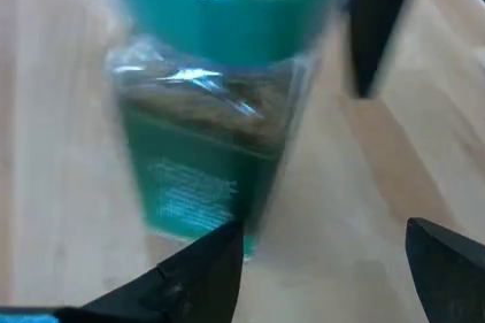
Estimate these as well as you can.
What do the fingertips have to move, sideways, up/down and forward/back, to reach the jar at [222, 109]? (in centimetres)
2.7 centimeters left, 3.7 centimeters up and 0.1 centimeters back
